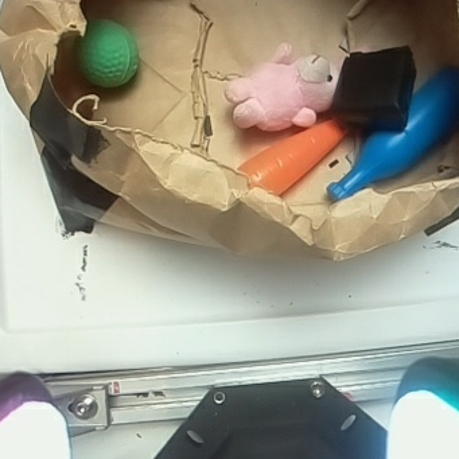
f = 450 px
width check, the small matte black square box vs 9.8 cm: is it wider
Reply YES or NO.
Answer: NO.
